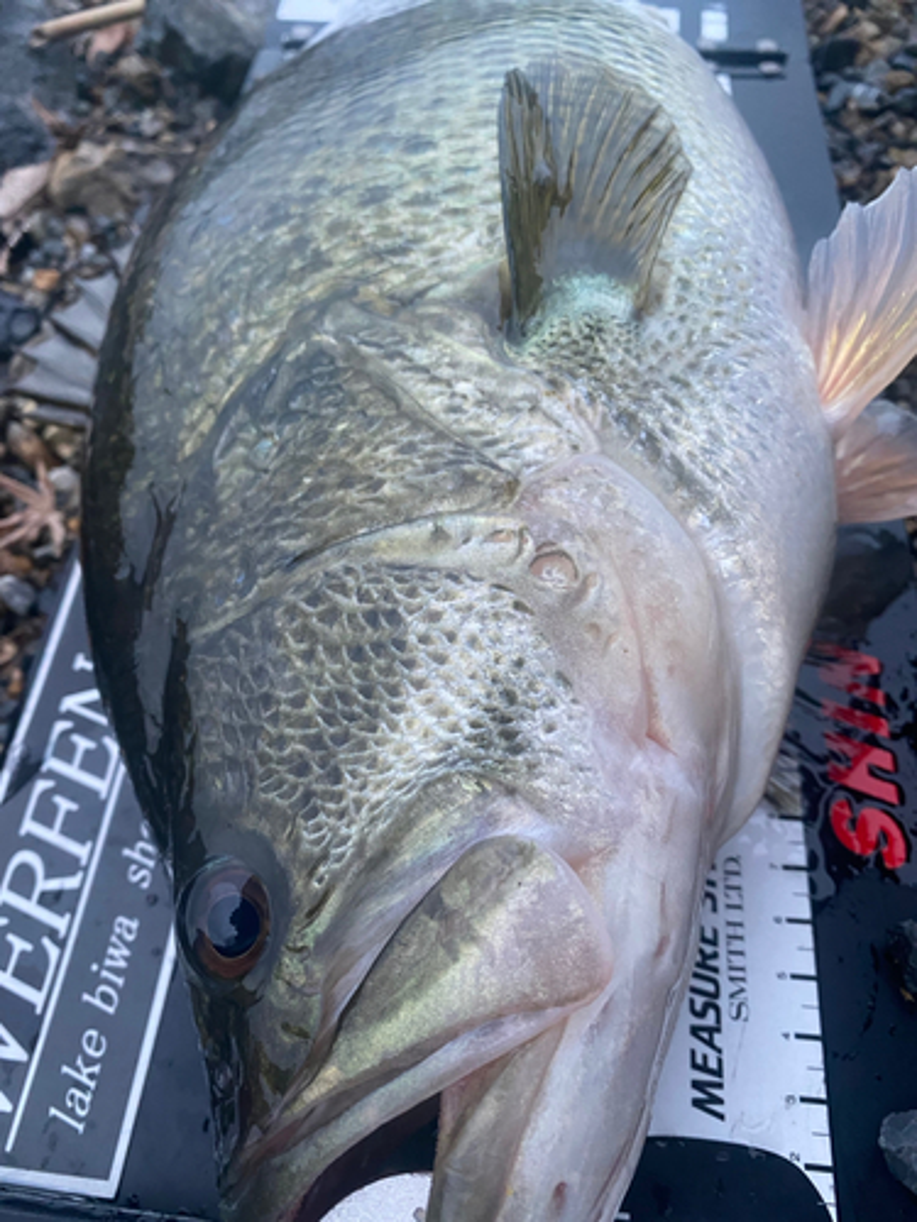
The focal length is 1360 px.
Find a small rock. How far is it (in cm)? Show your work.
Position in the image: (91, 179)
Edge pixels: (52, 167), (133, 194)
Apparent size = sqrt((133 - 52)^2 + (194 - 167)^2) = 85 px
True size: about 2.4 cm
Distance = focal length * true size / apparent size = 1360 * 2.4 / 85 = 38.4 cm
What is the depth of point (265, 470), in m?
0.19
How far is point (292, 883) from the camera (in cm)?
17.0
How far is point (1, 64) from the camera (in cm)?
42.8
